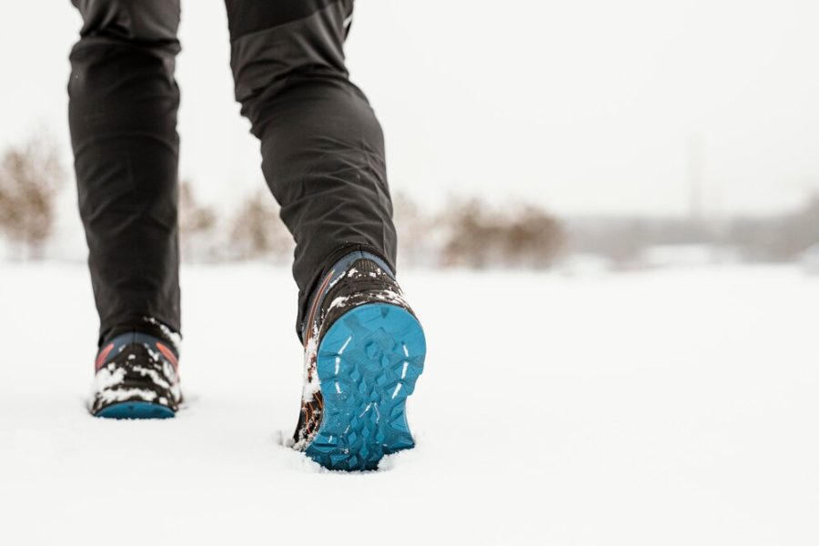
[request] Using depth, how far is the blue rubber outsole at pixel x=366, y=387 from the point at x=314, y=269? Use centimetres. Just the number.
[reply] 11.9
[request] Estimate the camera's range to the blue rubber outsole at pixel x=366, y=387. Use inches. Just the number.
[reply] 38.9
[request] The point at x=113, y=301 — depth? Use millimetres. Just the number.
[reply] 1023
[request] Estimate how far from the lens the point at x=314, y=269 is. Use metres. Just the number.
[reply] 0.996
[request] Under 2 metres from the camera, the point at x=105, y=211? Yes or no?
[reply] yes
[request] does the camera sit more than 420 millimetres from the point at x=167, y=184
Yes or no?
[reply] yes
